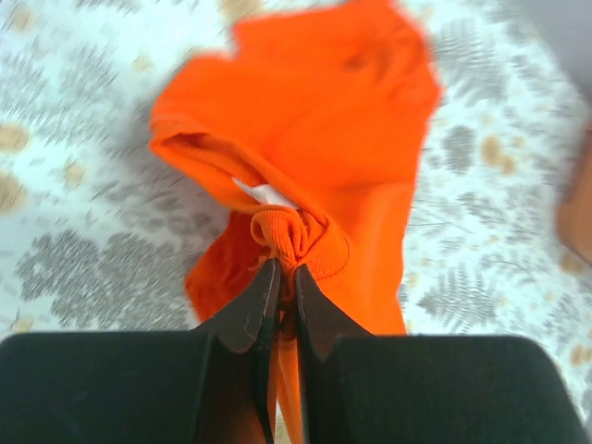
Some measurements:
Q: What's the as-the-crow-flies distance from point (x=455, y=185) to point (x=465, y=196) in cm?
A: Approximately 2.4 cm
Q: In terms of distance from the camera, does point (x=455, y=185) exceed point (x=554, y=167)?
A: No
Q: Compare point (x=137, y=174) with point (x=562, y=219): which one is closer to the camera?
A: Point (x=137, y=174)
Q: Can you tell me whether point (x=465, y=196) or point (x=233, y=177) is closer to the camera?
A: Point (x=233, y=177)
